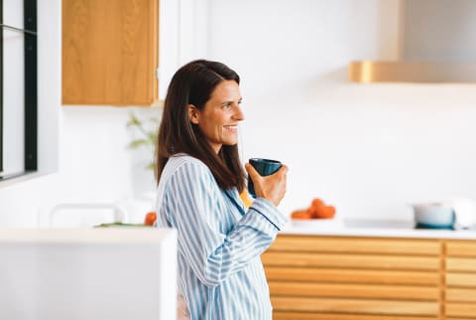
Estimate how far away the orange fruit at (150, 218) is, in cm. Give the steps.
Opposite edges: (150, 211), (150, 225)
True size ~ 5.7 cm
Apparent size = 225 - 211 = 14 px
Focal length ~ 930 px
Depth = focal length * true size / apparent size = 930 * 5.7 / 14 = 378.6 cm
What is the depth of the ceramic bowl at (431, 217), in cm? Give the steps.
Opposite edges: (413, 214), (455, 216)
True size ~ 20.6 cm
Apparent size = sqrt((455 - 413)**2 + (216 - 214)**2) = 42 px
Depth = focal length * true size / apparent size = 930 * 20.6 / 42 = 456.1 cm
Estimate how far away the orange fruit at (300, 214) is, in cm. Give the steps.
Opposite edges: (290, 214), (310, 214)
True size ~ 10.0 cm
Apparent size = 310 - 290 = 20 px
Depth = focal length * true size / apparent size = 930 * 10.0 / 20 = 465.0 cm
